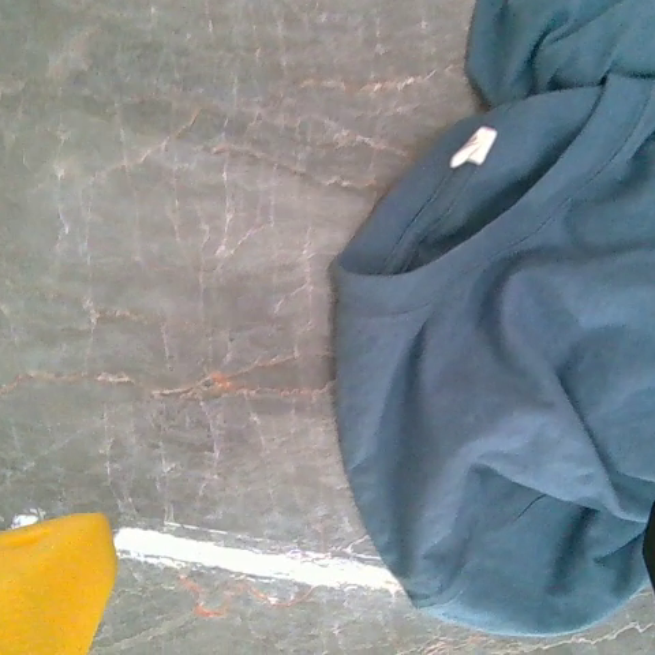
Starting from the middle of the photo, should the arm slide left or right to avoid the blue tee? left
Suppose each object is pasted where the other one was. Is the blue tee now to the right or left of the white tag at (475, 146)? left
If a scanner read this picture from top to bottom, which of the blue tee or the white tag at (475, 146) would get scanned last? the blue tee
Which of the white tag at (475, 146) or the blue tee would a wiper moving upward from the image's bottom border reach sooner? the blue tee
